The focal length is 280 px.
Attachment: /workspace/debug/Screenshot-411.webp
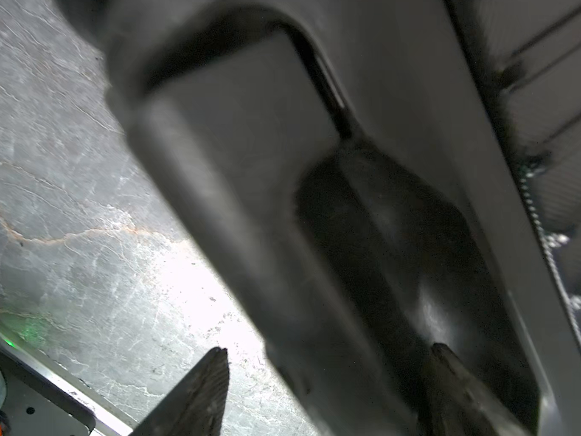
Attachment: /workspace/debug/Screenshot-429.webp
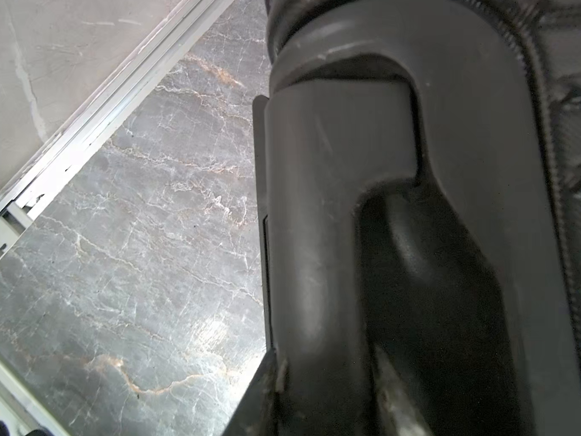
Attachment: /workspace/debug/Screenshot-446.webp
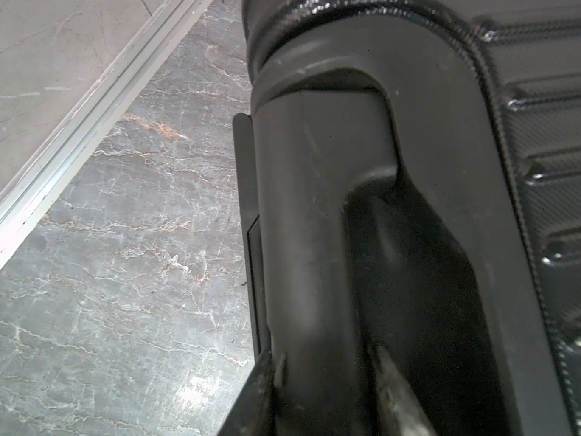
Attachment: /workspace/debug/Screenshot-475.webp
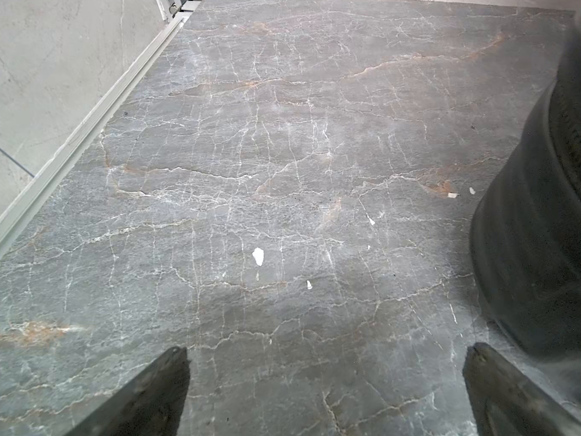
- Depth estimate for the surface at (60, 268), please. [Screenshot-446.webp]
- About 11.5 inches
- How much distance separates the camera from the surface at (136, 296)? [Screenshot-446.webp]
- About 11.3 inches
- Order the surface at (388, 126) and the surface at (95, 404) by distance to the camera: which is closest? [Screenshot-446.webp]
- The surface at (388, 126)
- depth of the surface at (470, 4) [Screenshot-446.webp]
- About 2.9 inches
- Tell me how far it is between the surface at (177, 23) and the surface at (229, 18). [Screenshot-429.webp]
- About 2.9 inches
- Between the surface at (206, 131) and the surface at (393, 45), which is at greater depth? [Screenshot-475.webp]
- The surface at (393, 45)
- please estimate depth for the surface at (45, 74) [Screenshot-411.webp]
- About 9.6 inches
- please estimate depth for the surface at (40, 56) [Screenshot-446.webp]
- About 12.4 inches
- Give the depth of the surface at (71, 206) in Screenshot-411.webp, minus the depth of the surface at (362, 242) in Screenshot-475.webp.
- 3.6 inches
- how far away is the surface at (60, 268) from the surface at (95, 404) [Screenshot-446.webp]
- About 4.6 inches
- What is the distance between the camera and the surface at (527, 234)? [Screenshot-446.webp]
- About 2.8 inches
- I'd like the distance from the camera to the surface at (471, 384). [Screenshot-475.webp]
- About 3.4 inches
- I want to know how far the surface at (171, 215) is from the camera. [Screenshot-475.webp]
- About 7.7 inches
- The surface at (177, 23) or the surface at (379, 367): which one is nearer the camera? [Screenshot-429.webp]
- The surface at (379, 367)
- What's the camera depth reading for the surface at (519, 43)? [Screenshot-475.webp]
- About 10.3 inches
